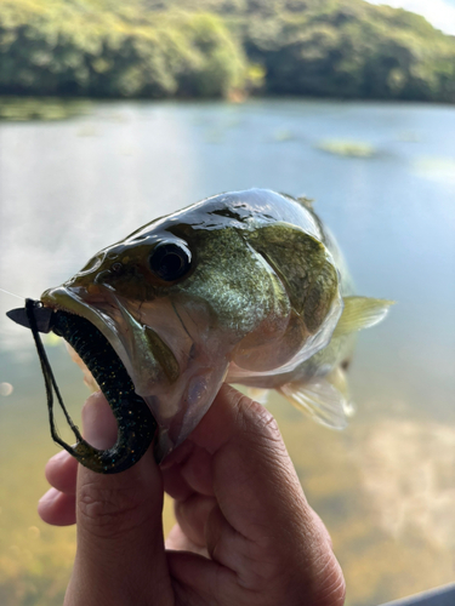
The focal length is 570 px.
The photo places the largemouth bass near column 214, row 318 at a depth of 16.1 cm.
